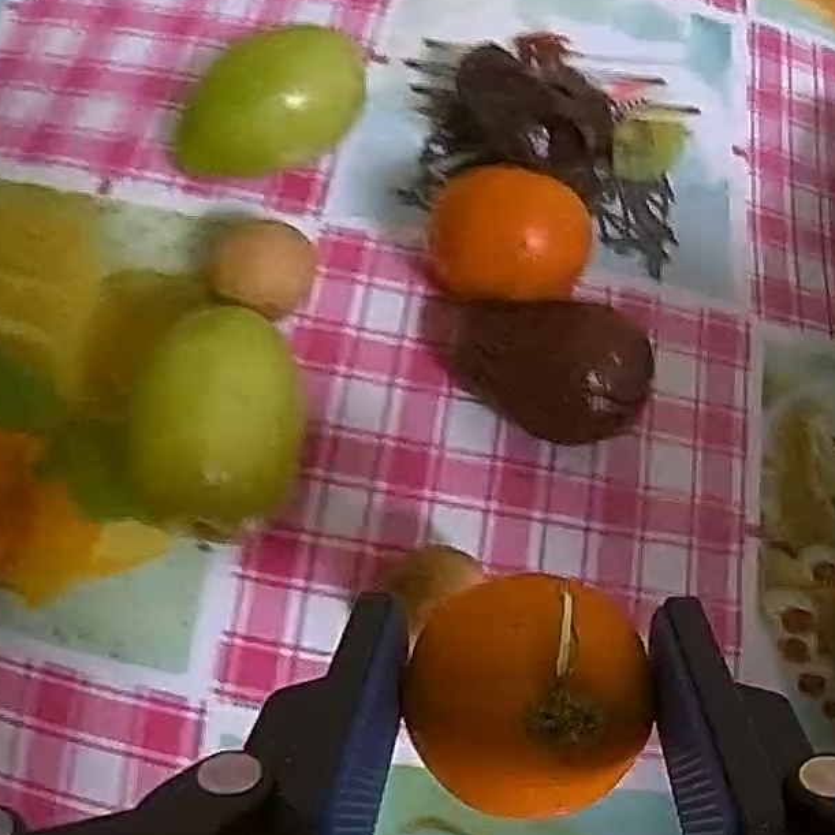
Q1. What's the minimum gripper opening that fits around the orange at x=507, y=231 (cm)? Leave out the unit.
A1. 3.8

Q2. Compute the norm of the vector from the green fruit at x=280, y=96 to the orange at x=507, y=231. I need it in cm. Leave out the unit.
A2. 6.6

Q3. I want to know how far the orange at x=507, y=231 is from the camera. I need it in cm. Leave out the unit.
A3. 18.6

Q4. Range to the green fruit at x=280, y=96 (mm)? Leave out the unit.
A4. 188

